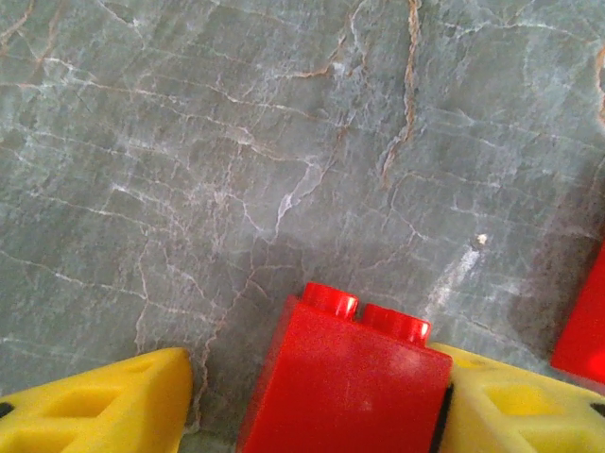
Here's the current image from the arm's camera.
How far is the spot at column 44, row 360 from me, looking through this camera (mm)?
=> 92 mm
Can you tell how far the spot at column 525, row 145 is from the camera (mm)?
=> 110 mm
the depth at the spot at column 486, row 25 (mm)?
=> 114 mm
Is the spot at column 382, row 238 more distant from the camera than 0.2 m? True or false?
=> false
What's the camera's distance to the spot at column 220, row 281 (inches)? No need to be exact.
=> 4 in
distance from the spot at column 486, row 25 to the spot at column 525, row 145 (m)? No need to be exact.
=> 0.04 m
